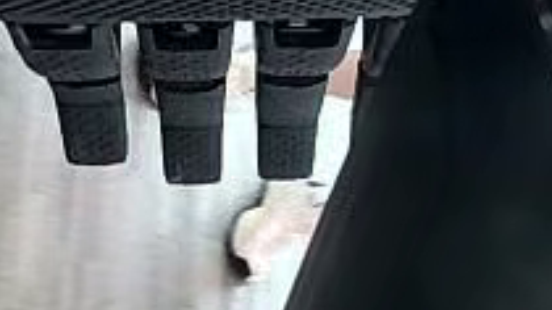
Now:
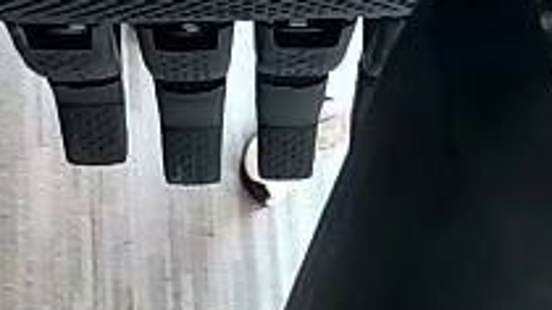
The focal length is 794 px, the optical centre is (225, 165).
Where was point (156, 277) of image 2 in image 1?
out of view
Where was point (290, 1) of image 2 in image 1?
on the gripper
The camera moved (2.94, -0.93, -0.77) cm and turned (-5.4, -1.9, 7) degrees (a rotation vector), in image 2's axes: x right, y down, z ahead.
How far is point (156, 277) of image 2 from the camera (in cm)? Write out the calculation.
Match in image 1: out of view, so can't triangulate
Estimated depth ≈ 106.6 cm
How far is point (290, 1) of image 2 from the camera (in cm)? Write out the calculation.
Match in image 1: it moves with the camera, so can't triangulate
Estimated depth ≈ 9.3 cm
